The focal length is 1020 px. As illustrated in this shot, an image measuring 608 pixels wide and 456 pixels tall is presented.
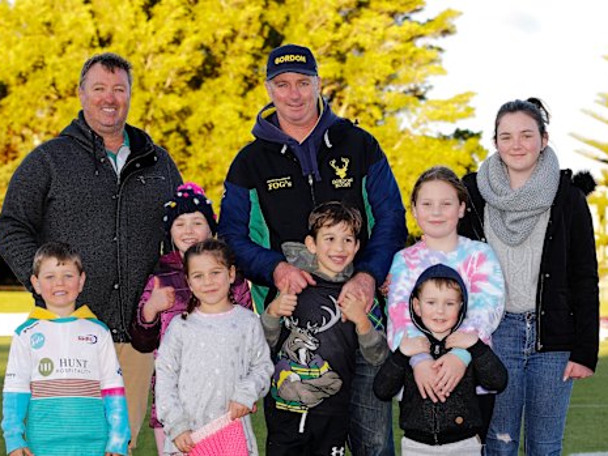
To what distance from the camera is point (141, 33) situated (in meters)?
35.1

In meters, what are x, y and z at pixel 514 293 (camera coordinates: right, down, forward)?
(1.03, 0.32, 5.04)

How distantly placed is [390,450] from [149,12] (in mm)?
34192

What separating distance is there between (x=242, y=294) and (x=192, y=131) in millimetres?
31457

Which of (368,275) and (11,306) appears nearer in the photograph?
(368,275)

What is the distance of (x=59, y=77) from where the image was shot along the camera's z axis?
34466mm

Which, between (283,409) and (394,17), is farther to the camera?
(394,17)

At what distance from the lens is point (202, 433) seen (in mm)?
4919

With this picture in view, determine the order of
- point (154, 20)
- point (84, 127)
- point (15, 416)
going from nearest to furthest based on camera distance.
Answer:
point (15, 416), point (84, 127), point (154, 20)

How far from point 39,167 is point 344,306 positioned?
6.23 feet

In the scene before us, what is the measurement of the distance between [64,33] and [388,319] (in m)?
31.9

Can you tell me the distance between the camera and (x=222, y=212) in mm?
5338

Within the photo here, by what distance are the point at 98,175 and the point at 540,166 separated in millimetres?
2356

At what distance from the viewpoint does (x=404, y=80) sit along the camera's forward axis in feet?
128

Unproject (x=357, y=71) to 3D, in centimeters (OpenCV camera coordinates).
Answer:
(201, -587, 3838)

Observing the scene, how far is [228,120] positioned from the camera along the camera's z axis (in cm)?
3503

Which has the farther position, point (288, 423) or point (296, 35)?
point (296, 35)

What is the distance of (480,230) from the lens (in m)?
5.13

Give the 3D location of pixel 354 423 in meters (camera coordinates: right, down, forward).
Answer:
(0.25, 0.97, 5.07)

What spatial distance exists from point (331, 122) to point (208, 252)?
3.00 ft

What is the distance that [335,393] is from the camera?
16.3ft

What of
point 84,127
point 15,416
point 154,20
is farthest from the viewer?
point 154,20

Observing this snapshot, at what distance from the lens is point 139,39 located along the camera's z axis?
3538 cm
